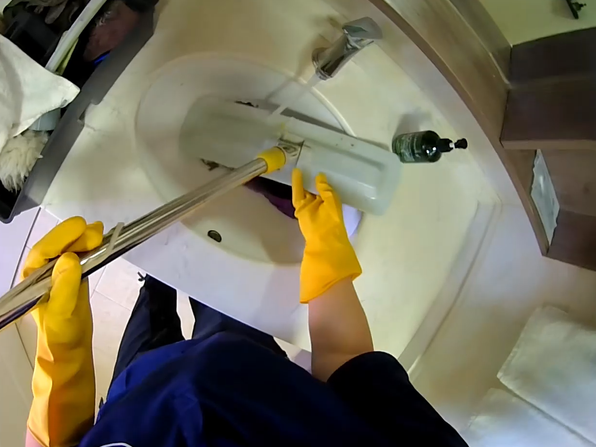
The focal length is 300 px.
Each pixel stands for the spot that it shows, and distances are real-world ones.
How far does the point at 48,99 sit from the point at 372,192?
0.550m

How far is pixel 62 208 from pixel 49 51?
0.264 meters

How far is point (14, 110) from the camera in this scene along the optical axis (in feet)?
0.723

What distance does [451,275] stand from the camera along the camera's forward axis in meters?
0.714

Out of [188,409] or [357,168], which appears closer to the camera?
[188,409]

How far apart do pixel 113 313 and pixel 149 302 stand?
1.789 ft

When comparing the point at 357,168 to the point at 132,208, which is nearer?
the point at 132,208

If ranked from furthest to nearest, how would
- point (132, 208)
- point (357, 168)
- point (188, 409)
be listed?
point (357, 168)
point (132, 208)
point (188, 409)

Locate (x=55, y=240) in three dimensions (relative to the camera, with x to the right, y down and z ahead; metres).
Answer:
(-0.200, 0.015, 0.188)

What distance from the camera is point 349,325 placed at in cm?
39.9

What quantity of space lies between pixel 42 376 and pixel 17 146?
293 millimetres

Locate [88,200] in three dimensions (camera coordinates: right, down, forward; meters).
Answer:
(-0.339, -0.038, 0.398)

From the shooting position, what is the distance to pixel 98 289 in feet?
3.476

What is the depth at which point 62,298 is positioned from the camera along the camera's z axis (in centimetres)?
18.0

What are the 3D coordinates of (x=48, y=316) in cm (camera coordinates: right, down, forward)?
(-20.5, 8.2, 17.6)

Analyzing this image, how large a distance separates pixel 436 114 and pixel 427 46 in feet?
1.010

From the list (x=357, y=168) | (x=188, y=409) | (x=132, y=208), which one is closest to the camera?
(x=188, y=409)

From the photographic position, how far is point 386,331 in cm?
66.6

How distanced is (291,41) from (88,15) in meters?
0.371

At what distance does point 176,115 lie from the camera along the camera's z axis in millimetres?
521

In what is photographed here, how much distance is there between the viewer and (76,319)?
200 millimetres

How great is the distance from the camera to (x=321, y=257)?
1.542 ft
